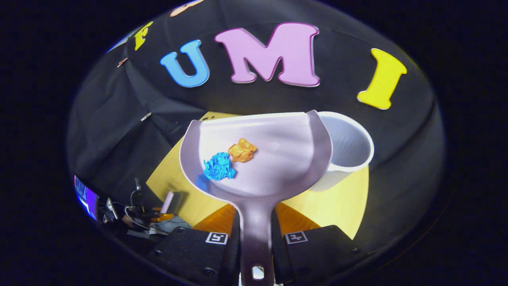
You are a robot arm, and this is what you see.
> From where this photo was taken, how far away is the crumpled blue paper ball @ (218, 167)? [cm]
16.9 cm
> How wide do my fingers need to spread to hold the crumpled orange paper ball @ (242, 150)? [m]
0.040 m
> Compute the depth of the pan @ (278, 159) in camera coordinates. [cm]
17.2 cm
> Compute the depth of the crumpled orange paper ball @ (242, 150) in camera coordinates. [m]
0.177 m
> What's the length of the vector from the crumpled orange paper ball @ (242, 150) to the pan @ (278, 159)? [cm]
5.1 cm
